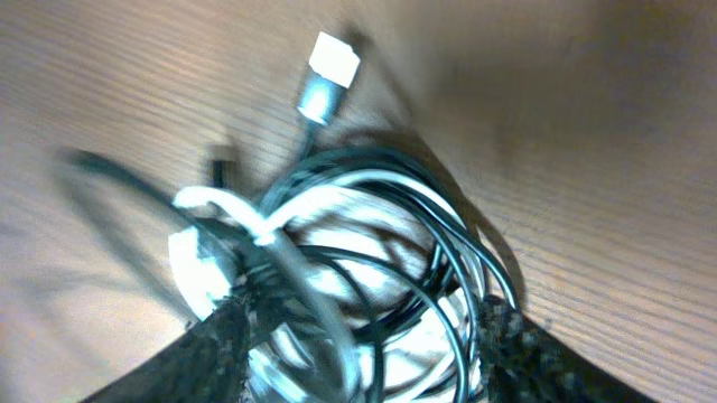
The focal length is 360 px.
How far must the arm move sideways so the gripper is aligned with the white plug at (332, 68)? Answer: Just about 0.9cm left.
how much further does the gripper need to advance to be level with the white plug at (332, 68) Answer: About 7.6cm, forward only.
